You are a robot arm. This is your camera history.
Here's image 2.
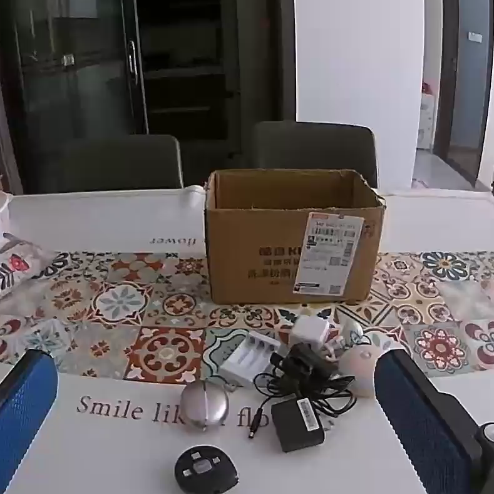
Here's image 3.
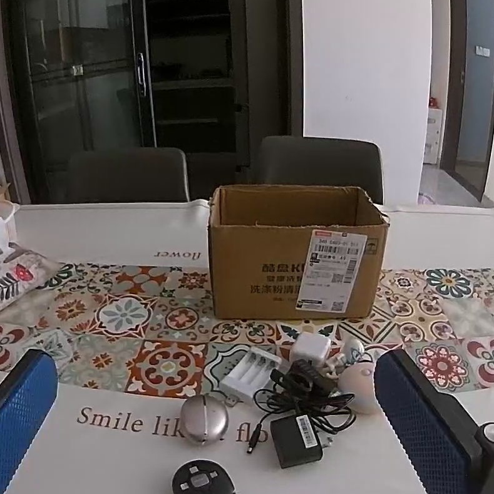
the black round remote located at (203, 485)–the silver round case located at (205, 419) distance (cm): 8
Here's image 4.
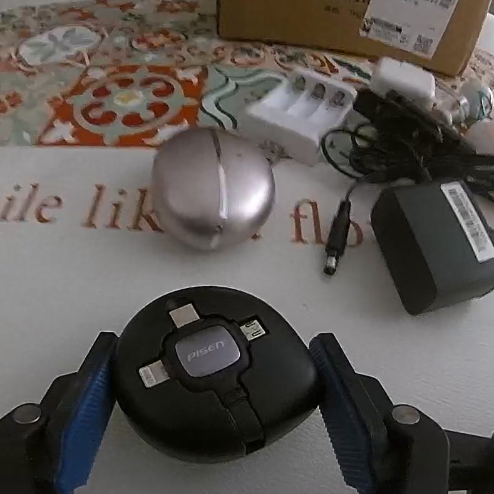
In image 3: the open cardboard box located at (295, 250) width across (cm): 23
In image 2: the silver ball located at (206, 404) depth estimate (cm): 38
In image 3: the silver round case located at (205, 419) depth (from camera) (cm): 37
